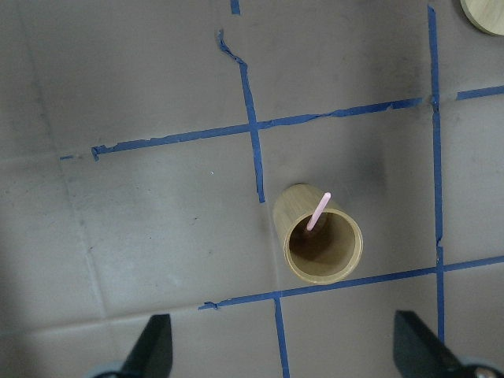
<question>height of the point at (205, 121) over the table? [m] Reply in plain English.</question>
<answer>Its height is 0.000 meters.</answer>
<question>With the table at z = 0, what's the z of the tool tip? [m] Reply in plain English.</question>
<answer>The drop is 0.326 meters.</answer>
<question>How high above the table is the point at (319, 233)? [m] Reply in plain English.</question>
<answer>Its height is 0.019 meters.</answer>
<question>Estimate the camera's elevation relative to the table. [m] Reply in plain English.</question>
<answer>It's 0.467 meters up.</answer>
